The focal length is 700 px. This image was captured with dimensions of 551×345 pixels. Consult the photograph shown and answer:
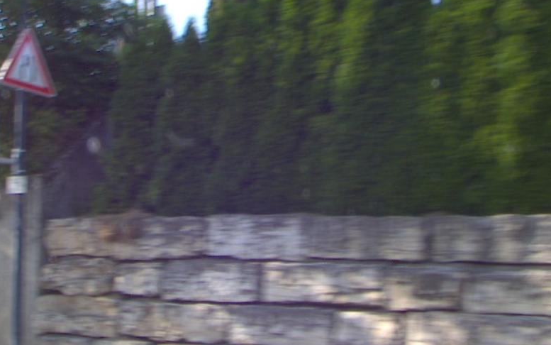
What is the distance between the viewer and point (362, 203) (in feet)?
24.4

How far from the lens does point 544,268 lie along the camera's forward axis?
643cm

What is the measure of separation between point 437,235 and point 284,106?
7.72 feet

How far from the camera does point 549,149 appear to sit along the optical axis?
6.84m

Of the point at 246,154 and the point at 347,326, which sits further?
the point at 246,154

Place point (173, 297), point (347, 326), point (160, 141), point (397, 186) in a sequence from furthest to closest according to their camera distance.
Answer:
point (160, 141) → point (173, 297) → point (397, 186) → point (347, 326)

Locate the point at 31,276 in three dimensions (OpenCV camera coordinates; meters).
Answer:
(-3.18, 1.30, 8.87)

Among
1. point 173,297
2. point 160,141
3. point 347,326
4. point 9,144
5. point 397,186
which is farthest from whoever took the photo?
point 9,144

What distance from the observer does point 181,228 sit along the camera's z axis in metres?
8.09

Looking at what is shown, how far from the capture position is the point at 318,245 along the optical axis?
7343 mm

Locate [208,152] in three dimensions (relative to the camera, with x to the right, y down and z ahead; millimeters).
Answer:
(-822, -220, 8497)

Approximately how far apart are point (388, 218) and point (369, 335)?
124 cm

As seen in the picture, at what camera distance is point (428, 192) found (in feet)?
23.4

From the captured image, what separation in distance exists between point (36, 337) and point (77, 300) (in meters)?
0.88

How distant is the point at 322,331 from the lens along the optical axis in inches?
272

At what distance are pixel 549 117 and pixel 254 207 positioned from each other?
10.4ft

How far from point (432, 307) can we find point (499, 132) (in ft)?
5.87

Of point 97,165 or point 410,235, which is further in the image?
point 97,165

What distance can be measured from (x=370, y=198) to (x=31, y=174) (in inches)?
176

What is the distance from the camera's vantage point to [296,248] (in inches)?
294

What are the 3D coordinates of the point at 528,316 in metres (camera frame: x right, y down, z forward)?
(2.27, 1.24, 6.24)

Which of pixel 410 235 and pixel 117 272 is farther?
pixel 117 272

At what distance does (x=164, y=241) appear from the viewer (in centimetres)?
810
